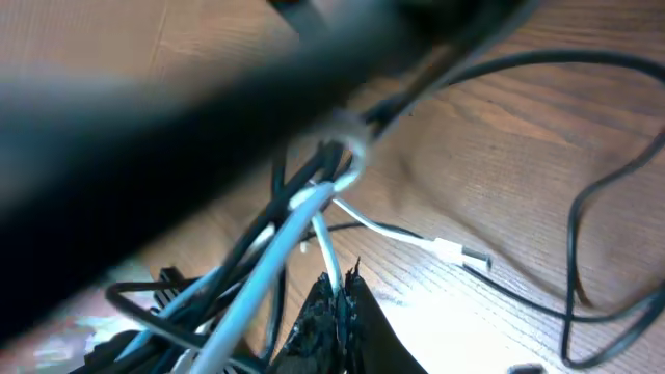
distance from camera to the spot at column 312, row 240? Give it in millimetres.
415 millimetres

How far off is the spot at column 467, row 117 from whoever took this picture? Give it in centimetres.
31.1 centimetres

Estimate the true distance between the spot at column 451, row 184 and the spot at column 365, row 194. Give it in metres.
0.096 metres

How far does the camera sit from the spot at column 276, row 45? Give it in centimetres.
50.1 centimetres

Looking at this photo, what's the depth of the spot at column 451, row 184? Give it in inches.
12.3 inches

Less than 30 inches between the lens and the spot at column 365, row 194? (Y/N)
Y

